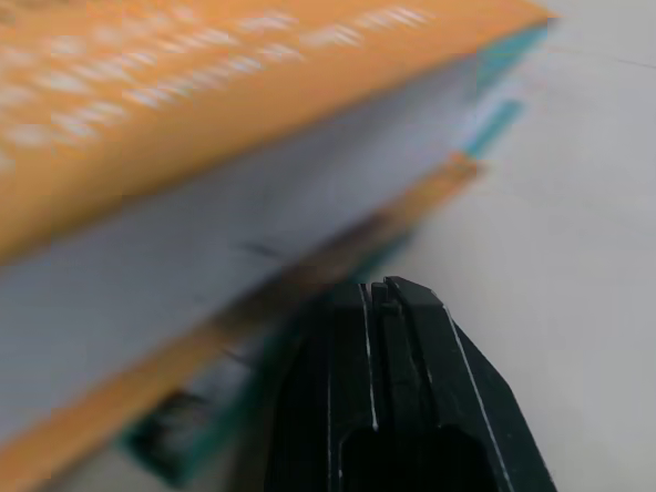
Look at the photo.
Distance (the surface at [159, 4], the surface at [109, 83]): 1 in
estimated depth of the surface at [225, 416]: 3 in
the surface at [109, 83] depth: 3 in
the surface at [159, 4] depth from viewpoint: 3 in
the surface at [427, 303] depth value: 3 in
